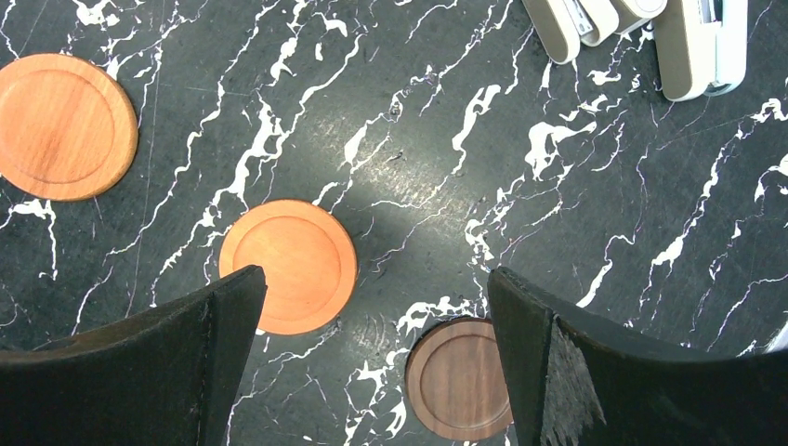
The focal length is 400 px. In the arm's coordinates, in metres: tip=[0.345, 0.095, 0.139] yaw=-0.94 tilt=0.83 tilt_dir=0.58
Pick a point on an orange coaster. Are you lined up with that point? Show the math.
Orange coaster: at (67, 111)
Where the gripper would land if lowered straight down: (369, 244)
Offset right in the image ≈ -0.188 m
Offset up in the image ≈ 0.085 m
Image right, in the arm's axes = (cos(yaw), sin(yaw)) = (cos(-0.94), sin(-0.94)) = (0.590, -0.808)
Image up, in the arm's axes = (-sin(yaw), cos(yaw)) = (0.808, 0.590)
Move = offset right · image right + offset up · image up = -0.188 · (0.590, -0.808) + 0.085 · (0.808, 0.590) = (-0.042, 0.202) m
New position = tip + move = (0.345, 0.095) + (-0.042, 0.202) = (0.303, 0.297) m
Length of the move = √((-0.042)² + 0.202²) = 0.206 m
Lined up (within 0.02 m)? 0.206 ≥ 0.02, so no
